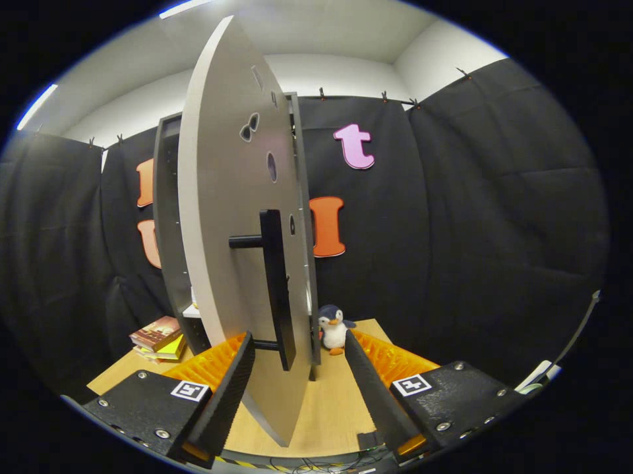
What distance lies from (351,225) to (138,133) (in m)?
1.446

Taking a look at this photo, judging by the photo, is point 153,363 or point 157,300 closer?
point 153,363

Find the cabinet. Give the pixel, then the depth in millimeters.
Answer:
(170, 230), 461 millimeters

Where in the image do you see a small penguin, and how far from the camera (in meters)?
(333, 327), 0.691 meters

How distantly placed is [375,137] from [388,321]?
3.719 feet

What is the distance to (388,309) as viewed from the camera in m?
1.061

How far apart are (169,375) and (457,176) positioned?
1.179m

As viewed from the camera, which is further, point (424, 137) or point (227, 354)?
point (424, 137)

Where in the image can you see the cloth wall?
(463, 230)

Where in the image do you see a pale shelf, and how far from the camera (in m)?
(191, 311), 0.459 m

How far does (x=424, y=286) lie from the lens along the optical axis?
1049 millimetres

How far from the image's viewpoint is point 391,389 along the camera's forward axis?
2.59 inches

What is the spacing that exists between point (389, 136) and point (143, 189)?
136.0 cm

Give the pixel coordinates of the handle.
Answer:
(273, 283)

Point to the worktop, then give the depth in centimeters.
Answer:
(331, 401), 40.8 centimeters

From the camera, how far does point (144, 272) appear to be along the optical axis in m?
0.885

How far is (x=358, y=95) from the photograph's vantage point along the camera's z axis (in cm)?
101.2

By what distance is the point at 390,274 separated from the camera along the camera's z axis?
1042mm

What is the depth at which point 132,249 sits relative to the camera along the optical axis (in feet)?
2.868

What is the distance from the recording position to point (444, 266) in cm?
97.8

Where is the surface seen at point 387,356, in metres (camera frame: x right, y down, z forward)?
(0.042, 0.077, 0.100)

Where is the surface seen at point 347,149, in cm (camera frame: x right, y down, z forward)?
(16.5, -50.3, 99.9)

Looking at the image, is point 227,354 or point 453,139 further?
point 453,139
